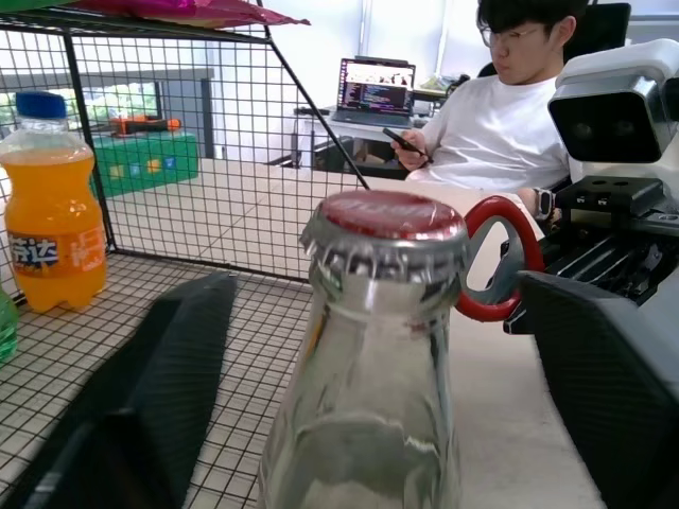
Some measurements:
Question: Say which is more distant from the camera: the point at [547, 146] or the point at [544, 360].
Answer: point at [547, 146]

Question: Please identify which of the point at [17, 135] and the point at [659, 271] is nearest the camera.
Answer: point at [659, 271]

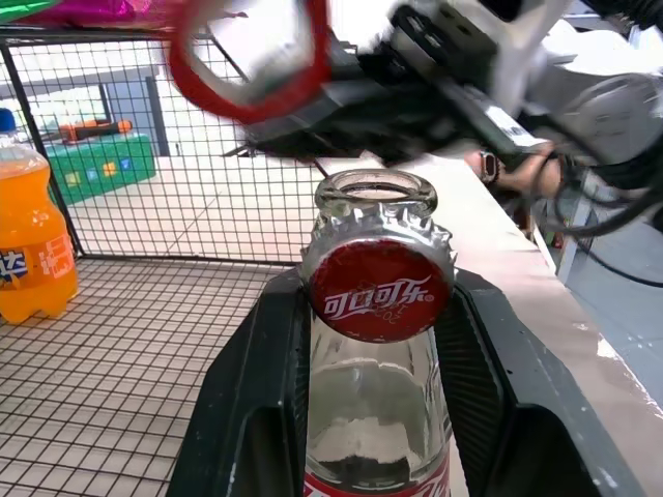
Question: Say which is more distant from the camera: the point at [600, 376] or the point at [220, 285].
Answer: point at [220, 285]

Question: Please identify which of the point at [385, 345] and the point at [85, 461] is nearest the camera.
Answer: point at [385, 345]

